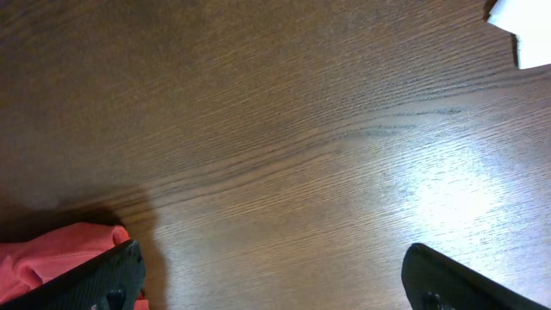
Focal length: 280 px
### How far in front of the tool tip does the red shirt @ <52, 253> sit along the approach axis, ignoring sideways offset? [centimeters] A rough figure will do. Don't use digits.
Eleven centimetres.

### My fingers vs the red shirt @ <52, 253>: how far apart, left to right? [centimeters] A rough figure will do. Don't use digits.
Left: twenty centimetres.

